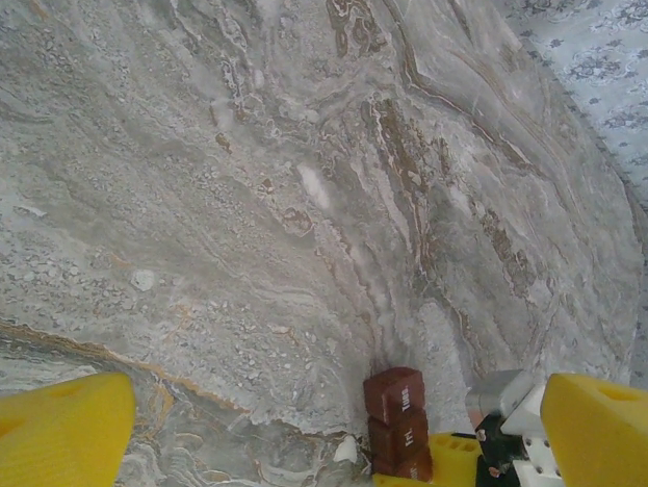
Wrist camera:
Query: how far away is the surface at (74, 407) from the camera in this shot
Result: 75 mm
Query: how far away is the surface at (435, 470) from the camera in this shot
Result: 294 mm
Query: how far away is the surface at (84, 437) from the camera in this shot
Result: 78 mm
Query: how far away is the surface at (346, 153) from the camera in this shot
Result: 275 mm
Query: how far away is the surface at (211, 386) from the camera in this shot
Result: 220 mm
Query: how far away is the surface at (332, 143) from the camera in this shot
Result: 268 mm
